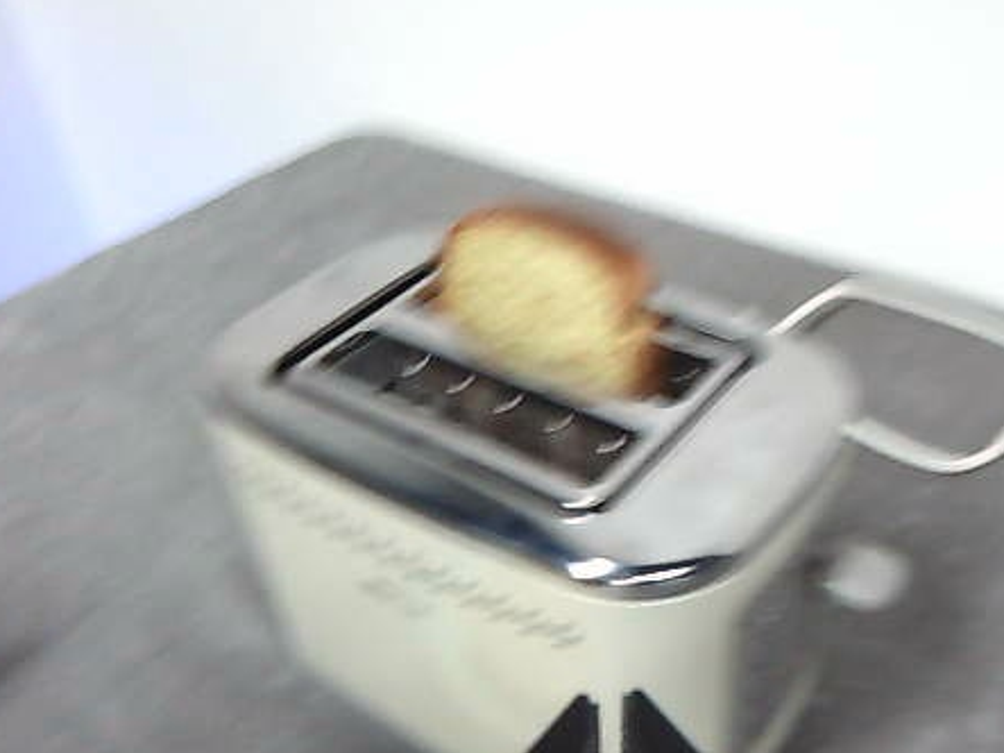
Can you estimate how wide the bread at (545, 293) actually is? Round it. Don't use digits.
Six centimetres.
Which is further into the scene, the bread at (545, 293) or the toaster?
The bread.
